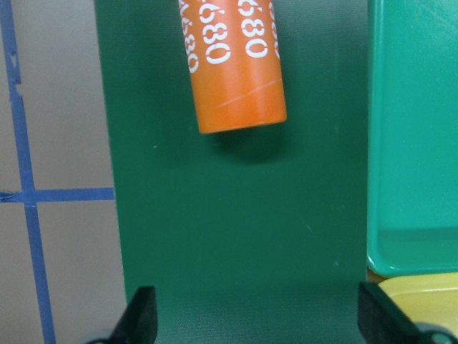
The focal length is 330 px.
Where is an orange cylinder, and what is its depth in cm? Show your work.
Pixel: (231, 42)
Opposite edges: (189, 67), (278, 54)
Apparent size = sqrt((278 - 189)^2 + (67 - 54)^2) = 90 px
True size: about 4.4 cm
Depth = focal length * true size / apparent size = 330 * 4.4 / 90 = 16.1 cm
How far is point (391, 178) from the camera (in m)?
0.27
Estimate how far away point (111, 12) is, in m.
0.18
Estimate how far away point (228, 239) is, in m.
0.20
